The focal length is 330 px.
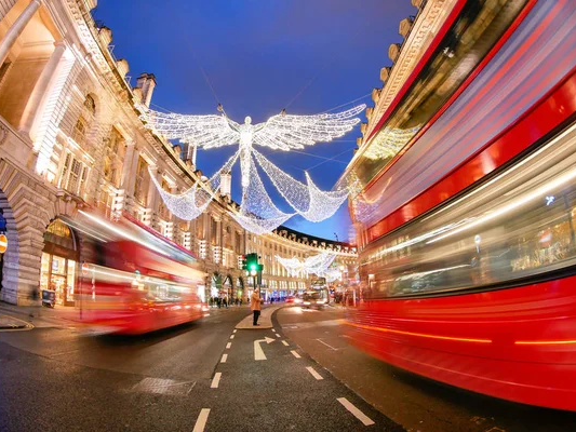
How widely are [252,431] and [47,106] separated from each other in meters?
23.6

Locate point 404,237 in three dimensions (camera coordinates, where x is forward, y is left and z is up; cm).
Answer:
(549, -192, -35)

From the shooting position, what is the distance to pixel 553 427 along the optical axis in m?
3.41

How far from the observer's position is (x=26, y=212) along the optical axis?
17765 millimetres

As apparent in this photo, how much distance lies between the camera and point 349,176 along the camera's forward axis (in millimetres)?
8325

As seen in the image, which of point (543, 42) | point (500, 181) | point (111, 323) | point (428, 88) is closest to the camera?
point (543, 42)

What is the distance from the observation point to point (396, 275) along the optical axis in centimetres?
577

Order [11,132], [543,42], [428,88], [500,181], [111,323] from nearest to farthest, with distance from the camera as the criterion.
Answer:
[543,42] < [500,181] < [428,88] < [111,323] < [11,132]

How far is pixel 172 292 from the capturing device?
43.7 ft

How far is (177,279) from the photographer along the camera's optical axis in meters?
14.4

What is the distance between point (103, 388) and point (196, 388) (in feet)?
4.54

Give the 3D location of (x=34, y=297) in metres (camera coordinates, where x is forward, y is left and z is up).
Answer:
(17.72, 14.31, -4.59)

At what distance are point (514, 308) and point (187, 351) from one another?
789 cm

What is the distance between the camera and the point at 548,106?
2969mm

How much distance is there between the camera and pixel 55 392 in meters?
4.44

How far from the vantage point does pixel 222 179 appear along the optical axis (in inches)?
2271

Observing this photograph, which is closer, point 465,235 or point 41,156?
point 465,235

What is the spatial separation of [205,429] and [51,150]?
22503 mm

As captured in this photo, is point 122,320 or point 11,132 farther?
point 11,132

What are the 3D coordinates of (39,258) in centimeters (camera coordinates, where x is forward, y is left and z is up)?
(1839, 1452, -249)

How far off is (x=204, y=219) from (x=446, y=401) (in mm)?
51574

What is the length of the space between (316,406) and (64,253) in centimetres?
2538
